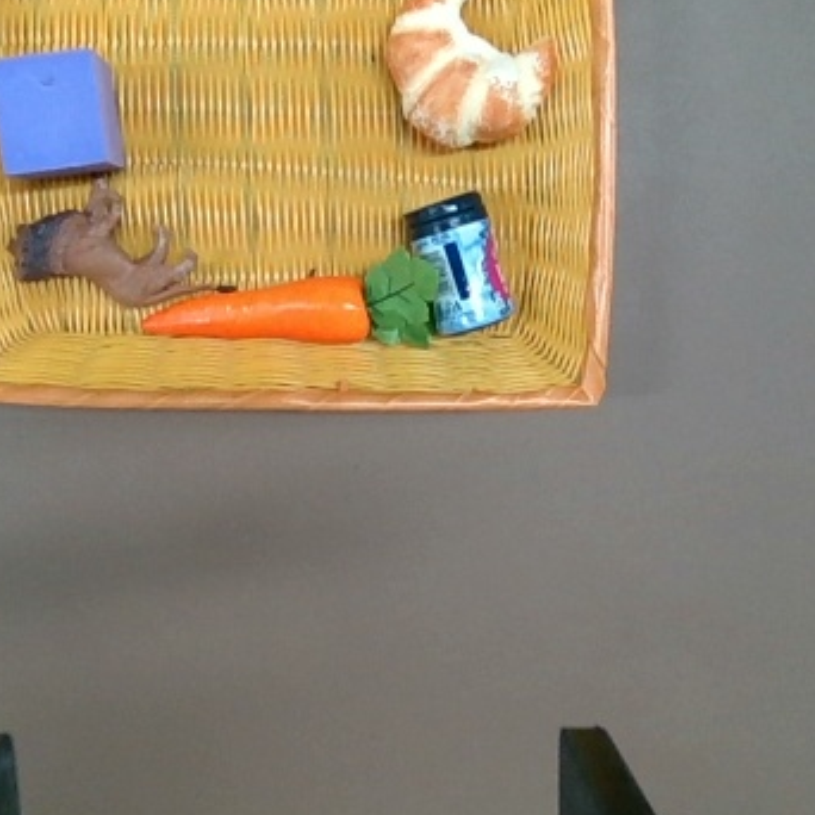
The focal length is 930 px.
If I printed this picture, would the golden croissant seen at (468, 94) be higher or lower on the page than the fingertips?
higher
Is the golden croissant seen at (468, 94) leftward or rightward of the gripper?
right
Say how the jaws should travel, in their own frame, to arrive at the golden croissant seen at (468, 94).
right: 8.0 centimeters, then up: 19.5 centimeters, then forward: 38.3 centimeters
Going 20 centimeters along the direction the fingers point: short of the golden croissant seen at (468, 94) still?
yes
